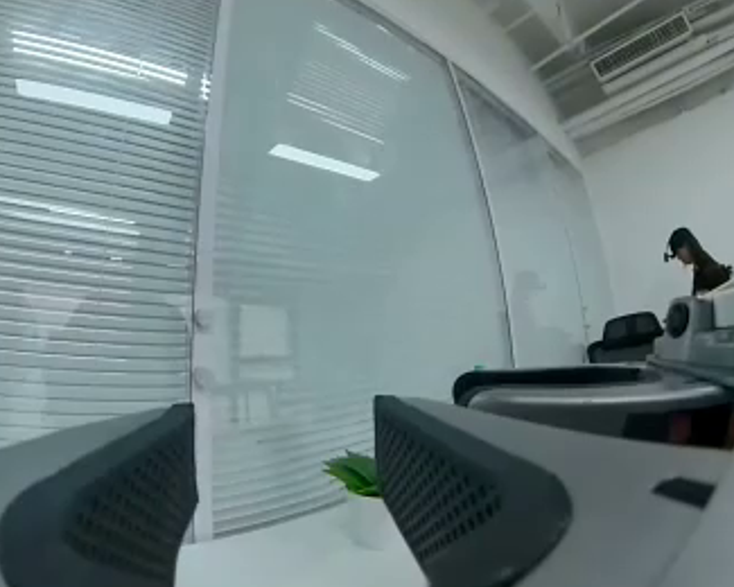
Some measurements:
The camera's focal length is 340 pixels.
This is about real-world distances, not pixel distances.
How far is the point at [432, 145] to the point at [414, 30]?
about 24.3in

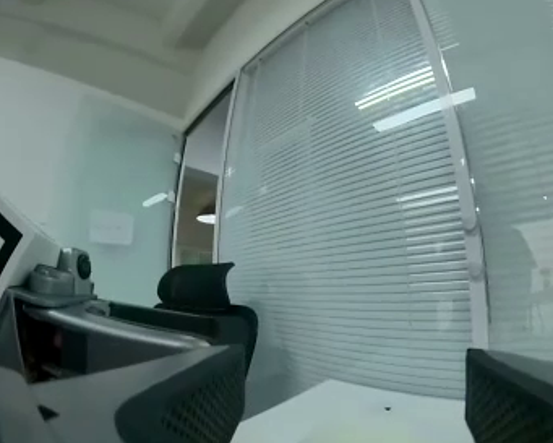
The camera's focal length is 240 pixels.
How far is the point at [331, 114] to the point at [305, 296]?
about 24.3in

